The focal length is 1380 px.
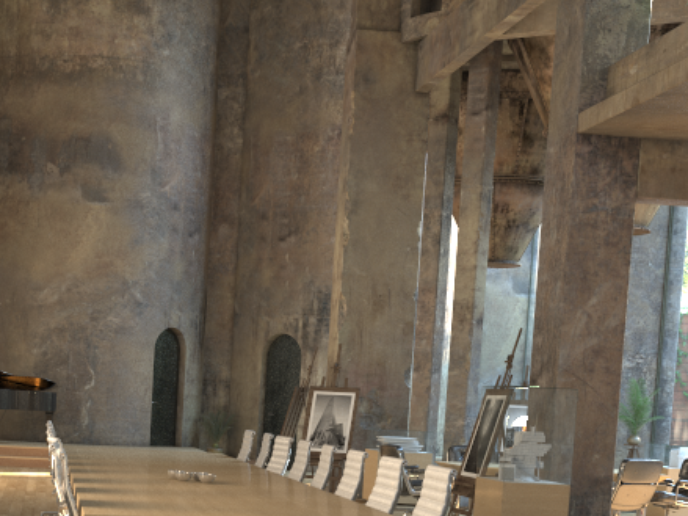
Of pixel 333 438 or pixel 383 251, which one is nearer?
pixel 333 438

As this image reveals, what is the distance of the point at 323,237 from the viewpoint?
1052 inches

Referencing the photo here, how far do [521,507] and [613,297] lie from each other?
92.8 inches

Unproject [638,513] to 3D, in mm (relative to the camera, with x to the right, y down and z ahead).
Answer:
(3370, 2921, 16064)

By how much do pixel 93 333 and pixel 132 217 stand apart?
227 centimetres

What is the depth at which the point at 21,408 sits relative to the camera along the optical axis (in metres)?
23.6

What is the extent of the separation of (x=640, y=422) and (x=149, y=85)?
1135 cm

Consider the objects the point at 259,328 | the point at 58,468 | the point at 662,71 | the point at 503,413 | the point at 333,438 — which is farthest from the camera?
the point at 503,413

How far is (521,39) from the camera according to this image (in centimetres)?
1826

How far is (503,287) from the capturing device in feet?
95.7

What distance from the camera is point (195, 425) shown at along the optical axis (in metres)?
27.1

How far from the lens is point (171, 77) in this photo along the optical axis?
2658 cm

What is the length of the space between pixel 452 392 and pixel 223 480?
1038 centimetres

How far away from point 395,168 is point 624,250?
23.6 ft

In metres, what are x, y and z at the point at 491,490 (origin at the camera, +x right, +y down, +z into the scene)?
(1.30, 2.02, 12.16)

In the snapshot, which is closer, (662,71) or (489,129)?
(662,71)

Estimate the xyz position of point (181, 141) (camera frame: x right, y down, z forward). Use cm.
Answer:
(-309, -217, 2670)

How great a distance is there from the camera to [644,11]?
13493 mm

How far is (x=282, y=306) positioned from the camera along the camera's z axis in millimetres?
26865

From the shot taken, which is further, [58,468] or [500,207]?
[500,207]

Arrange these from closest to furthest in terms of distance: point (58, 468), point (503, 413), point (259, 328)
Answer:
1. point (58, 468)
2. point (259, 328)
3. point (503, 413)

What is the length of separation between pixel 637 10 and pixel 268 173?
47.7 feet

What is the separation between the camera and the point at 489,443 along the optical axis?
50447 mm
